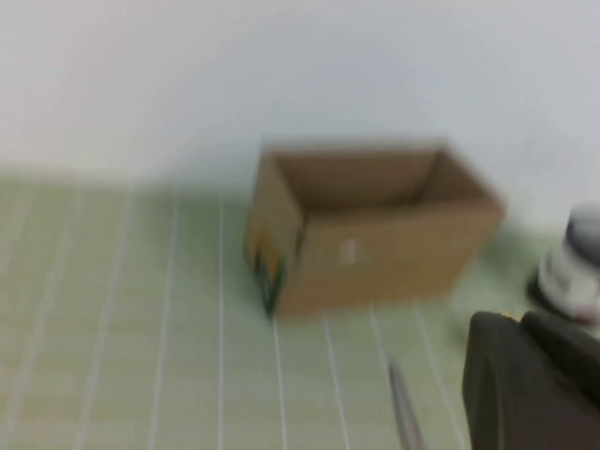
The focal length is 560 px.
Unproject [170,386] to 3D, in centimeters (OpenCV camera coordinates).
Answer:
(-9.3, 11.3, 41.8)

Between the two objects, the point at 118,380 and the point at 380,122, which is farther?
the point at 380,122

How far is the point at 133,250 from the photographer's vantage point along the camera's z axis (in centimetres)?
51.3

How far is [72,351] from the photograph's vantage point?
425 millimetres

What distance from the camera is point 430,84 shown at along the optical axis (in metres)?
0.556

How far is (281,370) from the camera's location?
0.445 m

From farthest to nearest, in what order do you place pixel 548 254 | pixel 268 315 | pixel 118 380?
pixel 548 254, pixel 268 315, pixel 118 380

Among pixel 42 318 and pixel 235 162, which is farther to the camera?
pixel 235 162

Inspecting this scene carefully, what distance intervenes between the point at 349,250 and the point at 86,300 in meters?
0.217

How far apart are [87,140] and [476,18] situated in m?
0.387

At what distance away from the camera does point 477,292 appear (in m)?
0.551

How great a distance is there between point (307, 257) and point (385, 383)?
0.123m

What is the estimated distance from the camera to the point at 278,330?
47.4cm

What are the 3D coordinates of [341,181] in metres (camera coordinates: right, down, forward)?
(0.041, -0.047, 0.518)

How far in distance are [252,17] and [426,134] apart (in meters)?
0.217

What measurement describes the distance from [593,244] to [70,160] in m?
0.512

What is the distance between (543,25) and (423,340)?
30.7 centimetres

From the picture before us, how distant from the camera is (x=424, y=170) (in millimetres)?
550

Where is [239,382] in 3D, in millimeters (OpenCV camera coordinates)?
(-44, 114, 431)

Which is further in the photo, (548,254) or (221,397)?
(548,254)

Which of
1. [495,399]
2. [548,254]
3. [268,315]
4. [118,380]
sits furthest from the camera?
[548,254]

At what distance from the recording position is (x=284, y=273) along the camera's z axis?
1.467ft

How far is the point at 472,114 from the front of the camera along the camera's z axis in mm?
583
